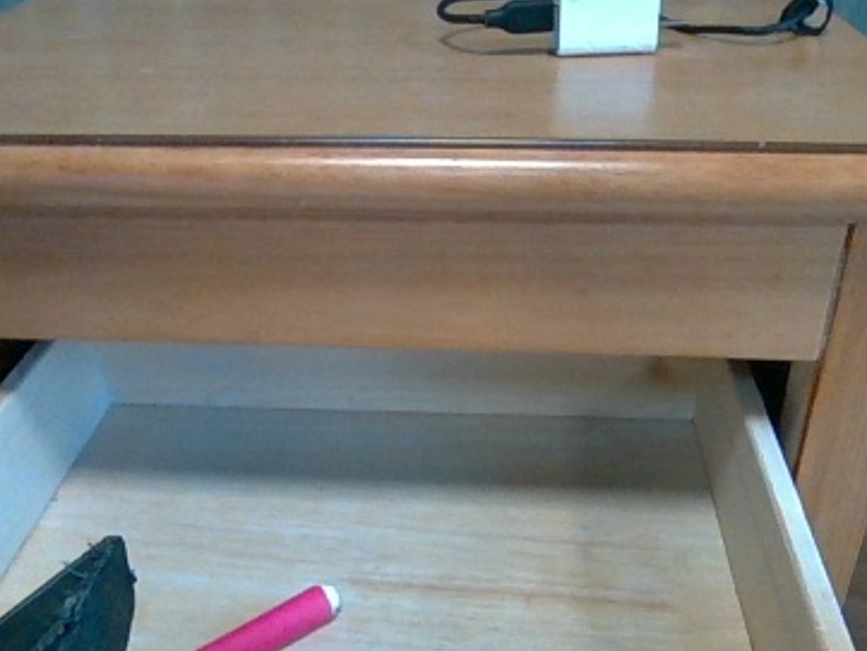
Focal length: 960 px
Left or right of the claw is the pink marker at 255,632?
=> left
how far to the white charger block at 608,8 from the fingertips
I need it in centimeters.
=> 39.5cm
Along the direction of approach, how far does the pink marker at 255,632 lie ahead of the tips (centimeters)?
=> 21.1cm
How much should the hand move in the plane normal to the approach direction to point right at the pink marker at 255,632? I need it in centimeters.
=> left 8.1cm, then down 23.5cm
